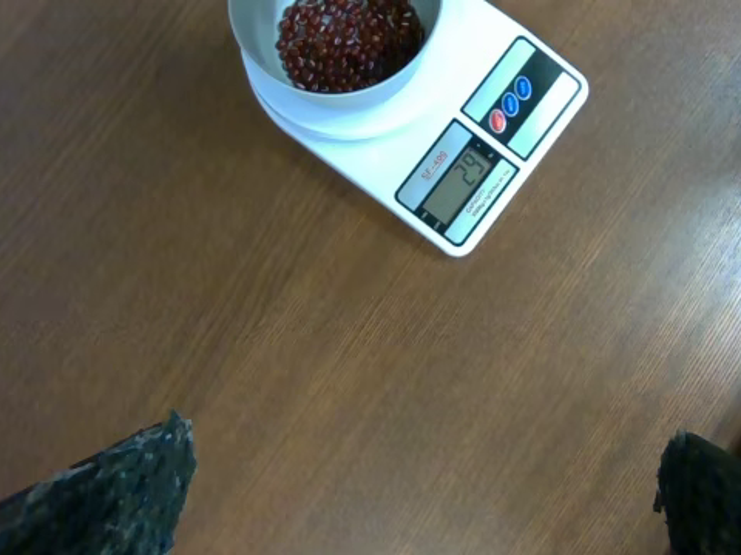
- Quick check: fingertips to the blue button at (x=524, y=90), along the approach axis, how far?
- 0.289 meters
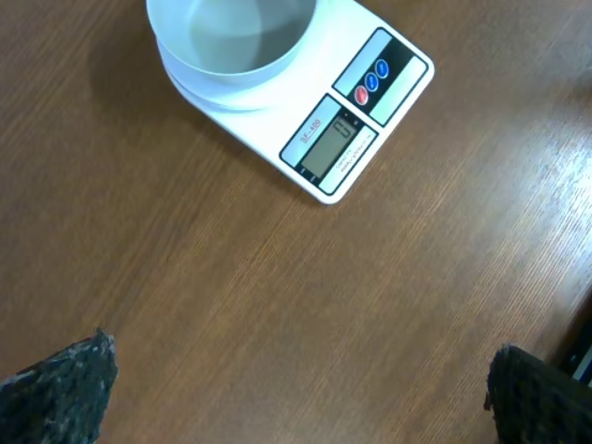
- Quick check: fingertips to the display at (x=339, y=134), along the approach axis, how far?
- 0.259 meters
